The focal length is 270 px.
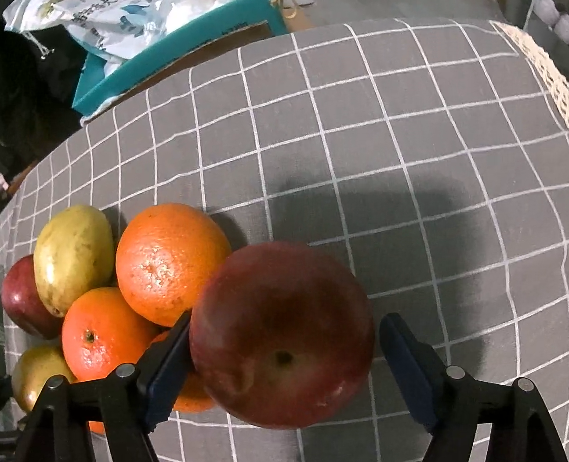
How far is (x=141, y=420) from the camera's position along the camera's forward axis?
51 mm

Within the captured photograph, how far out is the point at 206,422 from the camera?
0.418 feet

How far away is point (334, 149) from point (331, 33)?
9.0cm

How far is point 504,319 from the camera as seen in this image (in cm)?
9.6

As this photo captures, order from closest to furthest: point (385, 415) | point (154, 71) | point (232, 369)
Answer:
point (232, 369)
point (385, 415)
point (154, 71)

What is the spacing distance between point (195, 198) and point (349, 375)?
13.8 cm

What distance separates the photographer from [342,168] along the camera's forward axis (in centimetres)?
14.7

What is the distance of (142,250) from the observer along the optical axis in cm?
10.9

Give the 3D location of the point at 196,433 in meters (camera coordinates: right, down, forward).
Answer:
(-0.055, 0.123, 0.126)

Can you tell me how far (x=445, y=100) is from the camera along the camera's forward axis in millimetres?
132

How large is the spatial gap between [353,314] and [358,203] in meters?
0.073

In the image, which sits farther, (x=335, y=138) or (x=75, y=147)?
(x=75, y=147)

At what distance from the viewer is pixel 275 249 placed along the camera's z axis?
92 mm

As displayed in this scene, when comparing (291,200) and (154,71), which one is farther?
(154,71)

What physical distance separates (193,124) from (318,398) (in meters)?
0.181

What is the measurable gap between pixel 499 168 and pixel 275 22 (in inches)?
13.88

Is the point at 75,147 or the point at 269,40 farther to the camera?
the point at 75,147

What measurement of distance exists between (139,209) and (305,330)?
0.161 meters

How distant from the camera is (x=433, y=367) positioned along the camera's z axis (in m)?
0.067

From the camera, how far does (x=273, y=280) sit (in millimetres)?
81

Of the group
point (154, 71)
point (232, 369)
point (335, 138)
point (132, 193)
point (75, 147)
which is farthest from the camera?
point (154, 71)

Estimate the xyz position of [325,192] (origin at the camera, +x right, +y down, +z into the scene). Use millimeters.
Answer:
(22, -21, 147)

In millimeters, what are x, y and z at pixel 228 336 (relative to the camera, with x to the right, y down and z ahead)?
(-17, 32, 76)
